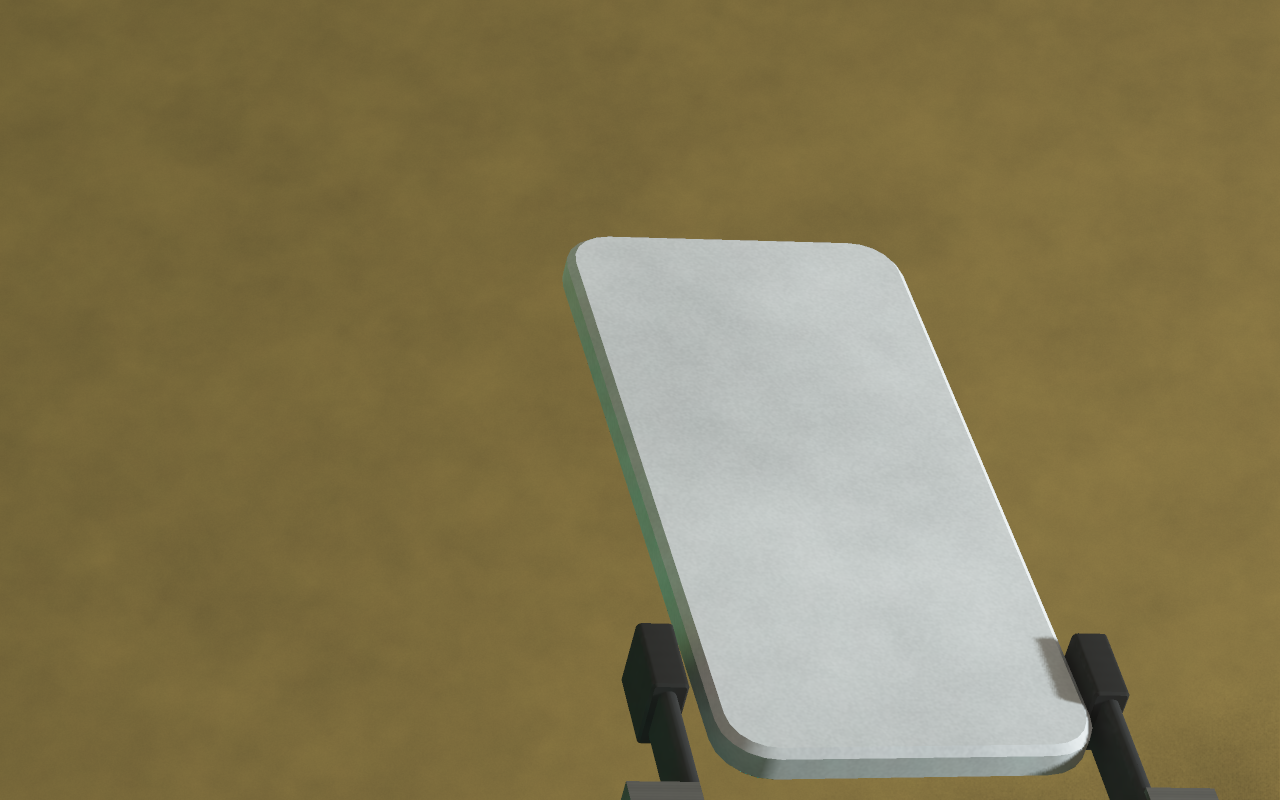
distance from the surface at column 877, row 308 to the phone at column 819, row 514?
a) 0.04 m b) 0.07 m c) 0.22 m d) 0.12 m
b) 0.07 m
distance from the surface at column 1267, row 595 to the surface at column 655, row 609?
a) 0.32 m b) 0.65 m
a) 0.32 m
distance from the surface at column 1261, row 775 to the surface at column 926, row 462?
a) 1.23 m b) 1.89 m
a) 1.23 m
distance from the surface at column 1203, row 511 to the surface at column 940, row 491?
a) 0.76 m b) 1.32 m
b) 1.32 m
How far is the surface at column 926, row 462 from me, looking through this camera?
a) 1.78 m b) 1.17 m c) 0.77 m d) 2.70 m
c) 0.77 m
how far away is the surface at column 1203, row 511 from the camera in this shot
a) 2.07 m b) 1.15 m
a) 2.07 m
